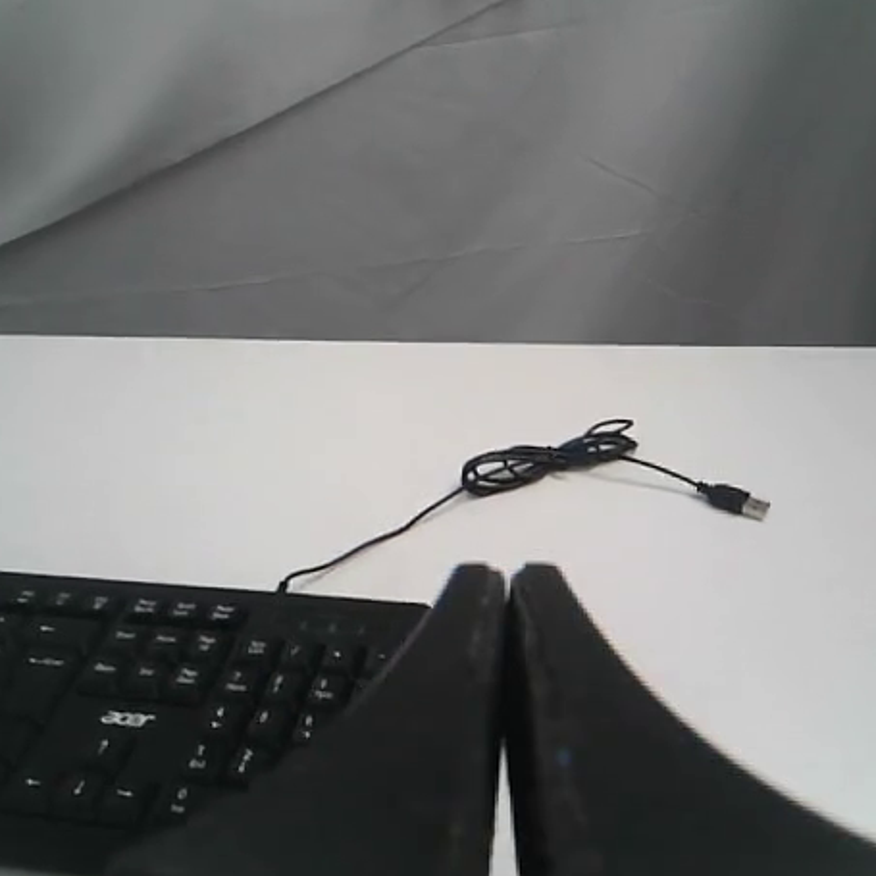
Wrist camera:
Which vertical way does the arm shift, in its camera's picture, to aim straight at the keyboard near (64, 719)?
Down
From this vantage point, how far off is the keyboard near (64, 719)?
0.398 metres
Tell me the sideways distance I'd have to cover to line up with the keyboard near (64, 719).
0.177 metres to the left
